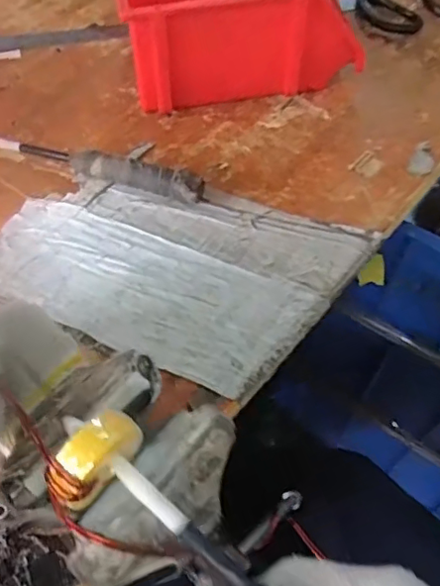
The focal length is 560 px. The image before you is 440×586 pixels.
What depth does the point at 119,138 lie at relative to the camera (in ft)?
1.990

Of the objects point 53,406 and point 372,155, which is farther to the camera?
point 372,155

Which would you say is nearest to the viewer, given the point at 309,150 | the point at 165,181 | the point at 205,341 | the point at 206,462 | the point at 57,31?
the point at 206,462

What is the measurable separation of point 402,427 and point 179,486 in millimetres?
785

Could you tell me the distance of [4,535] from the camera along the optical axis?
36.6 cm

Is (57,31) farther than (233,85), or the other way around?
(57,31)

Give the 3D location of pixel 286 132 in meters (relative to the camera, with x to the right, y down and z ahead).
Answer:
(0.069, -0.168, 0.608)

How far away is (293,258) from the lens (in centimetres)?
50.9

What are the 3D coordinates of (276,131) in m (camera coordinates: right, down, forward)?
(0.059, -0.170, 0.610)

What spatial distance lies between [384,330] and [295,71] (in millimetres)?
369

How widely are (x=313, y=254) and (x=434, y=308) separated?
0.933 feet

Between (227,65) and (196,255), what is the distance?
221mm

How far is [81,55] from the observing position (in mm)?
688

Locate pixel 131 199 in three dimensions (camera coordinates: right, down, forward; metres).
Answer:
(-0.088, -0.091, 0.550)

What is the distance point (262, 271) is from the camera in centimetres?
50.3

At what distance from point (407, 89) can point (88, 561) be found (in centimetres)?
59.8

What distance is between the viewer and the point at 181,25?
55.1 centimetres

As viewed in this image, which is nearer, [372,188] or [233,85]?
[372,188]

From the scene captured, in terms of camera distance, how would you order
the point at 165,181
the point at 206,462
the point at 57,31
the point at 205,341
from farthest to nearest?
the point at 57,31 > the point at 165,181 > the point at 205,341 > the point at 206,462

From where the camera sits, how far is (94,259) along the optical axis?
0.506m

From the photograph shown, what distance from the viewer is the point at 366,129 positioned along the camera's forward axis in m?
0.618

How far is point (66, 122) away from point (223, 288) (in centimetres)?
28.4

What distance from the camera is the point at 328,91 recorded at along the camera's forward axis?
2.132 feet
